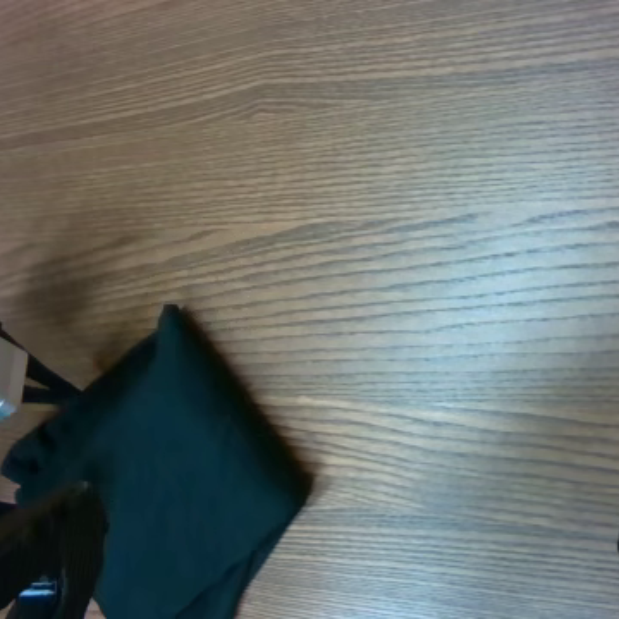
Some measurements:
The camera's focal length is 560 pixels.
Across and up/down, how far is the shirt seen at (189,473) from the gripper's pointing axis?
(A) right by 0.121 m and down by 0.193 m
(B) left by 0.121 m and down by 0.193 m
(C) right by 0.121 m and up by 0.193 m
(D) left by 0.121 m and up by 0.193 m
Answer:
B
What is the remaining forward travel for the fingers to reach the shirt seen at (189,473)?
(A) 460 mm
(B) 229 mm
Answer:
B
